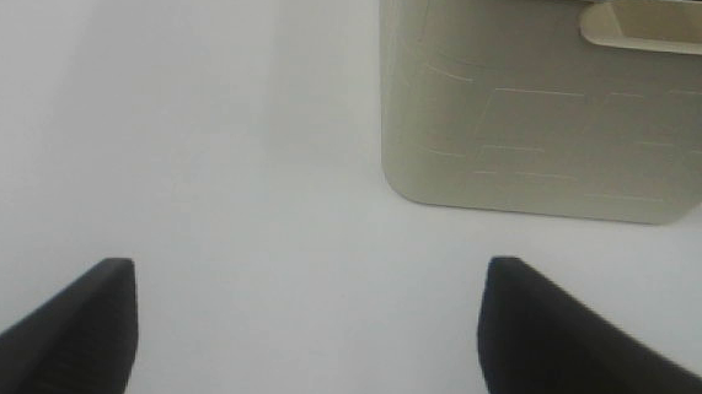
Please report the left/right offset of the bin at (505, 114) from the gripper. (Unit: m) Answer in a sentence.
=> I need to move sideways to line up with the bin at (505, 114), and the move is 0.11 m right.
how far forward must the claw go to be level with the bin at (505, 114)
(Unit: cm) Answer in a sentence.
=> Measured along the approach axis, the fingertips are short of the bin at (505, 114) by 21 cm.
